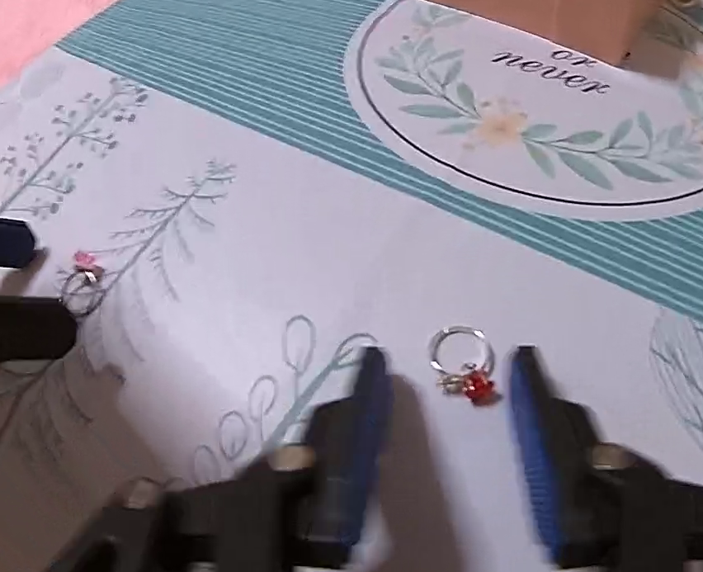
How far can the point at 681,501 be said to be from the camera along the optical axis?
0.062m

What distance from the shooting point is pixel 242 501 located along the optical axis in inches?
2.92

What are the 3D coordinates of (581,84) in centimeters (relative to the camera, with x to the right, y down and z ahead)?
(9.6, -8.5, 18.6)

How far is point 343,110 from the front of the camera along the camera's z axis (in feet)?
0.642

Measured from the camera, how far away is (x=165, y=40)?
0.260 metres

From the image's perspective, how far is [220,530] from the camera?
0.223ft

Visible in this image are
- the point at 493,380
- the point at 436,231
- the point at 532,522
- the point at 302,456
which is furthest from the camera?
the point at 436,231

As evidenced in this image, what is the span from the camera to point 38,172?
0.695 feet

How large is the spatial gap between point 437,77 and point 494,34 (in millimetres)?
47

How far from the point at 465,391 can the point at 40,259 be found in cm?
17.0

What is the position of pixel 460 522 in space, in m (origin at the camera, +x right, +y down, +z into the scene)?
(0.024, 0.057, 0.111)

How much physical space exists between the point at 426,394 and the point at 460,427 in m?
0.013

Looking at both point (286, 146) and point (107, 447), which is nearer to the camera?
point (107, 447)

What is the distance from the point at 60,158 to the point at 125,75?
0.064 m

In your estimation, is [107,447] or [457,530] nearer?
[457,530]

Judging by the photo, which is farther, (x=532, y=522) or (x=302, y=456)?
(x=532, y=522)

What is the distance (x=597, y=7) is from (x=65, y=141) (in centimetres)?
26.2

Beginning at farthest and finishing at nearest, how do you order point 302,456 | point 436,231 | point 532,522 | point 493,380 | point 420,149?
point 420,149, point 436,231, point 493,380, point 532,522, point 302,456

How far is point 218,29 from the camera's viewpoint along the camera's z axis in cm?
25.6

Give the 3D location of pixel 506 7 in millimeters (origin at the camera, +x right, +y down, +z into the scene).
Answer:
(72, -135, 211)

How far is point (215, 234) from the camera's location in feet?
0.559

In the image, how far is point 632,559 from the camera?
0.176 feet

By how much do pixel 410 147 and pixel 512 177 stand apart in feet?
0.129
